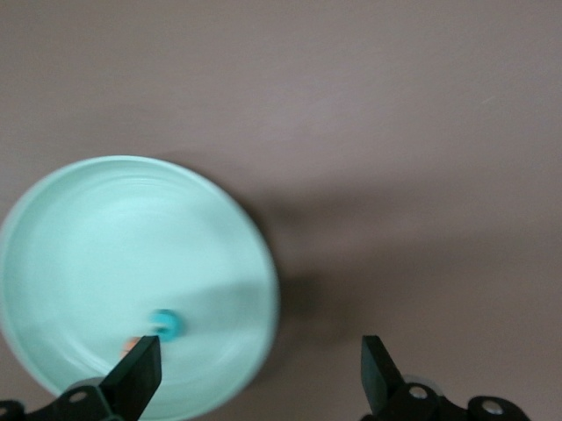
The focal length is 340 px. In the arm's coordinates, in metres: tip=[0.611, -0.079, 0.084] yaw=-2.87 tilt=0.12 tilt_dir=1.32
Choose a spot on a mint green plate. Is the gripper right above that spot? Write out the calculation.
Mint green plate: pixel (105, 237)
Where the gripper would land: (274, 284)
Gap right in the picture: about -0.124 m
Gap up in the picture: about 0.030 m
Picture right, in the arm's axes = (cos(yaw), sin(yaw)) = (cos(-2.87), sin(-2.87)) = (-0.963, -0.268)
Picture up, in the arm's axes = (-sin(yaw), cos(yaw)) = (0.268, -0.963)
Move = gap right * picture right + gap up * picture up = -0.124 * (-0.963, -0.268) + 0.030 * (0.268, -0.963) = (0.127, 0.004) m
New position = tip + move = (0.611, -0.079) + (0.127, 0.004) = (0.738, -0.075) m
Distance to move = sqrt(0.127^2 + 0.004^2) = 0.127 m
Lined up (within 0.02 m)? 0.127 >= 0.02, so no
